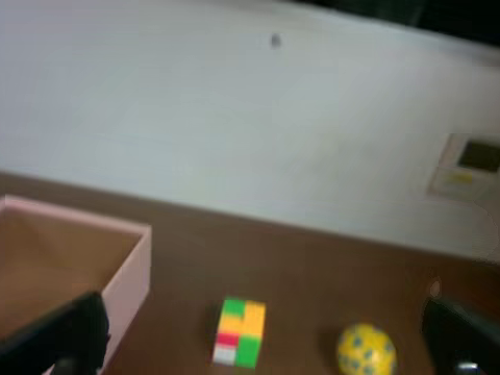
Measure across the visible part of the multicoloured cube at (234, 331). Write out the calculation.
Actual size ~ 4.9 cm
Endpoints: (218, 329), (262, 337)
Size in the image = sqrt((262 - 218)**2 + (337 - 329)**2) = 45 px
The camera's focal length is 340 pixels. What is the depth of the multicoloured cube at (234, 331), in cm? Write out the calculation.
Distance = focal length * actual size / size in the image = 340 * 4.9 / 45 = 37.0 cm
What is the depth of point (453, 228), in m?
0.68
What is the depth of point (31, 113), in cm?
60.8
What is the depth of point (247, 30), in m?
0.54
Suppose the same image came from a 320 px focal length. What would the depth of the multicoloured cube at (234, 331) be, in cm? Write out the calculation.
Distance = focal length * actual size / size in the image = 320 * 4.9 / 45 = 34.8 cm
